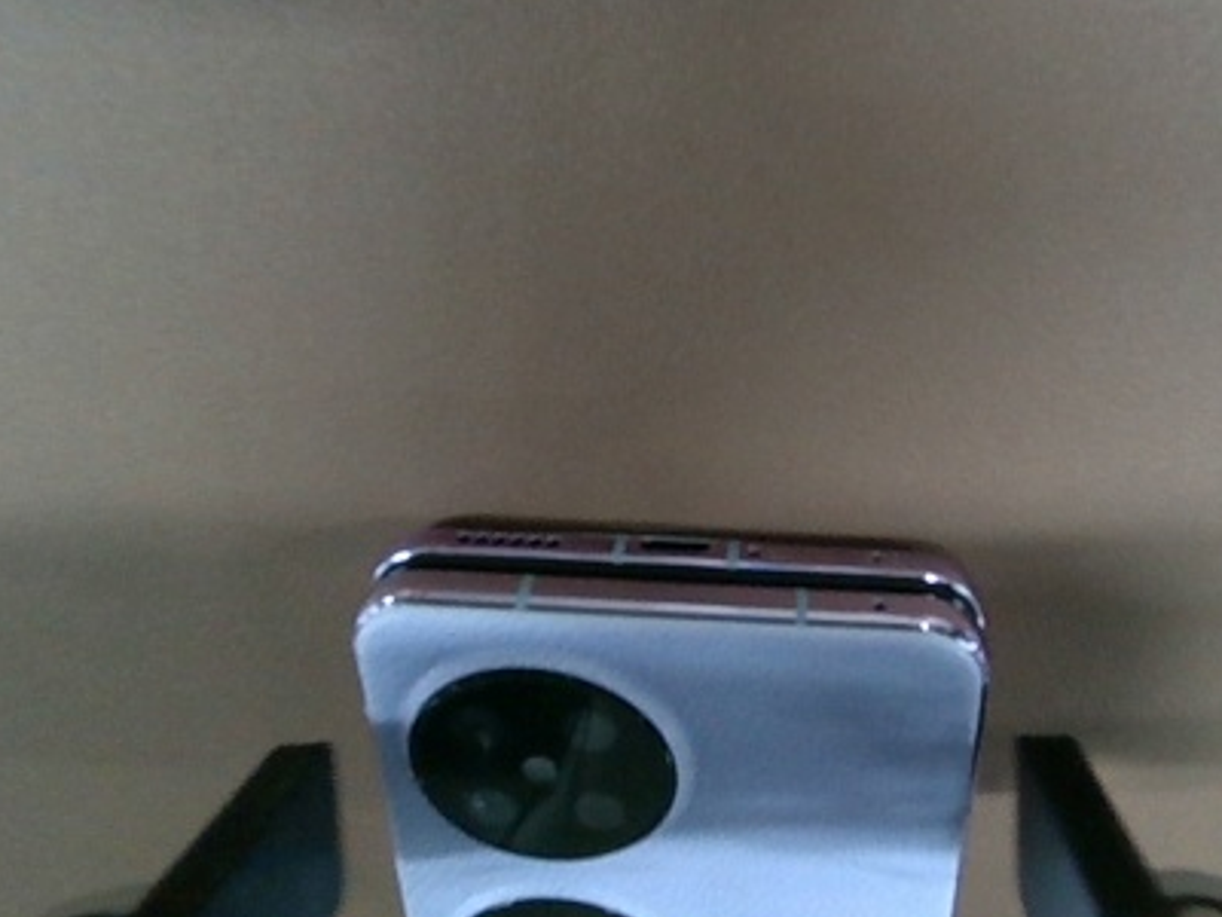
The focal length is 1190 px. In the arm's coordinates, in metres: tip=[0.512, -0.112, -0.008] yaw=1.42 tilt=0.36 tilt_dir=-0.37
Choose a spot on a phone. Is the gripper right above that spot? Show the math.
Phone: pixel (664, 820)
Spot straight below the gripper: (678, 762)
Error right in the image ≈ 0.000 m
Error up in the image ≈ 0.005 m (measured parallel to the ground, though from here the point appears below the landing spot)
Image right, in the arm's axes = (cos(yaw), sin(yaw)) = (cos(1.42), sin(1.42)) = (0.150, 0.989)
Image up, in the arm's axes = (-sin(yaw), cos(yaw)) = (-0.989, 0.150)
Move = error right × image right + error up × image up = 0.000 × (0.150, 0.989) + 0.005 × (-0.989, 0.150) = (-0.005, 0.001) m
Goal = tip + move = (0.512, -0.112) + (-0.005, 0.001) = (0.507, -0.111) m
Distance to move = √((-0.005)² + 0.001²) = 0.005 m
Lined up (within 0.02 m)? 0.005 < 0.02, so yes
